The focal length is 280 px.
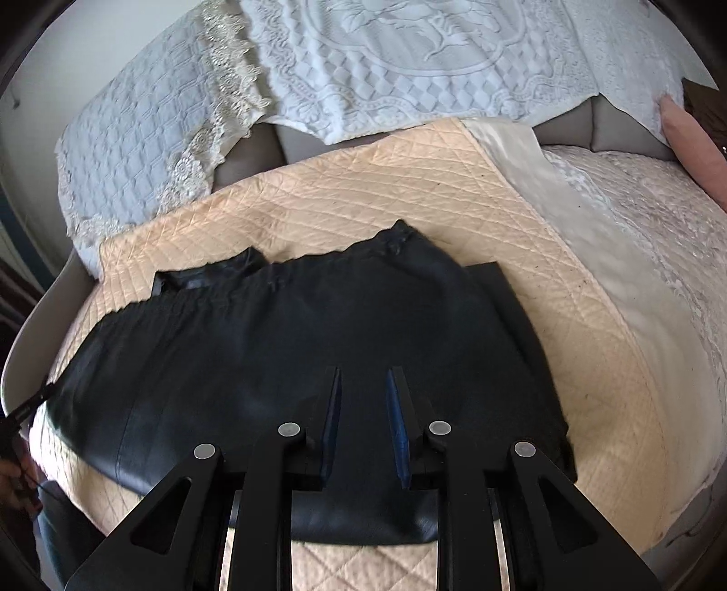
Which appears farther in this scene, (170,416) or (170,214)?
(170,214)

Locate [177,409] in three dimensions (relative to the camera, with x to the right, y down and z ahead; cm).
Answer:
(-15.2, 8.6, 18.4)

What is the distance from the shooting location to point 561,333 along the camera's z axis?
0.17m

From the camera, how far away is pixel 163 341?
0.798 ft

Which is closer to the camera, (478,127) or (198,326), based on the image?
(198,326)

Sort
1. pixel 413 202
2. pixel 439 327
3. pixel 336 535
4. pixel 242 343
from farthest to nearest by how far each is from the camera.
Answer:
pixel 413 202 → pixel 242 343 → pixel 439 327 → pixel 336 535

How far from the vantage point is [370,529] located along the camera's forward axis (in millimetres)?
108

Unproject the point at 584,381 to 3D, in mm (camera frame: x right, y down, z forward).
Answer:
(147, 50, 137)

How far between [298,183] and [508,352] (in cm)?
42.9

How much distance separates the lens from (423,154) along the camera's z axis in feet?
1.27

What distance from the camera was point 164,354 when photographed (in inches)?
9.08

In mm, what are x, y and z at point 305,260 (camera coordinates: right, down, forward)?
(-55, -44, 268)

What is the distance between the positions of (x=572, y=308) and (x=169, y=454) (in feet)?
1.09

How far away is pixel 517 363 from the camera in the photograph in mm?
131

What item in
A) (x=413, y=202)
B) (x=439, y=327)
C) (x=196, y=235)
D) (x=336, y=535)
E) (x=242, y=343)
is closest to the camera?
(x=336, y=535)

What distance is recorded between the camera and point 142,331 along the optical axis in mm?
260

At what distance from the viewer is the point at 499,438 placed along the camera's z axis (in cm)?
11.0

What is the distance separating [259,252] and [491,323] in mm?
271

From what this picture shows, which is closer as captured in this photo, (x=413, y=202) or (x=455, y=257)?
(x=455, y=257)

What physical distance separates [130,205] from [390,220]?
0.59 metres

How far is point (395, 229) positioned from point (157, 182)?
1.685ft

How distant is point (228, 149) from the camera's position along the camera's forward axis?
16.47 inches

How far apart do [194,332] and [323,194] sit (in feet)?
0.90
